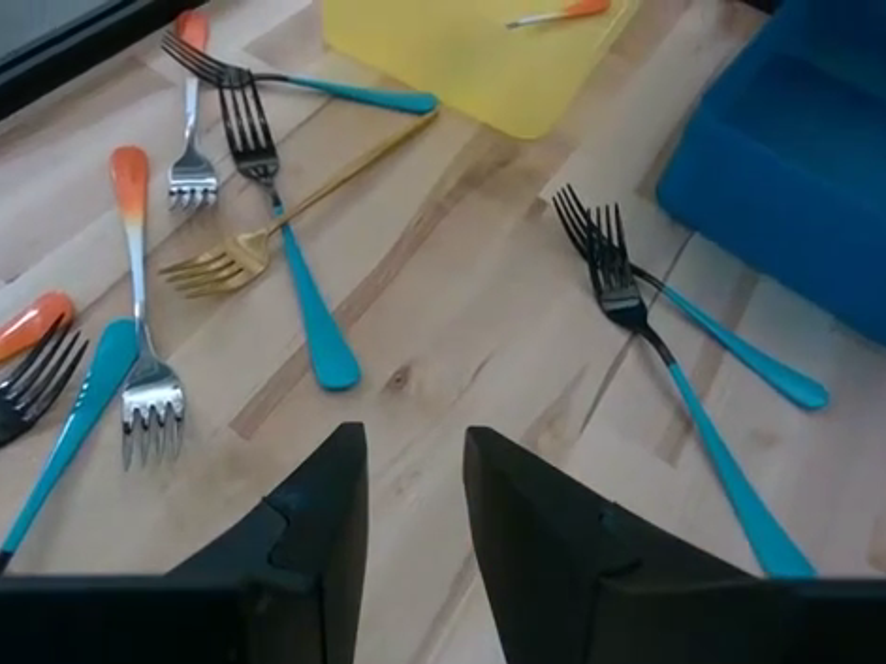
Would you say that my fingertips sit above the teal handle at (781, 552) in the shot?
Yep

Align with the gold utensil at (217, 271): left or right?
Left

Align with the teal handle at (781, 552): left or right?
Right

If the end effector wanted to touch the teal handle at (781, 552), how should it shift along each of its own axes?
Right: 173 mm, down: 120 mm and forward: 121 mm

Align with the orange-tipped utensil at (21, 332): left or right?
Left

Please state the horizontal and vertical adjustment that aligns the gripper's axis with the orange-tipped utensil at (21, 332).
Left: 168 mm and down: 35 mm

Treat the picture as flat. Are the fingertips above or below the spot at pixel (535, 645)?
Above

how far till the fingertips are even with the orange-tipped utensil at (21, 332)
167 mm

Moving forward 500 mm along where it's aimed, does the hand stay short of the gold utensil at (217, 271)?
Nope

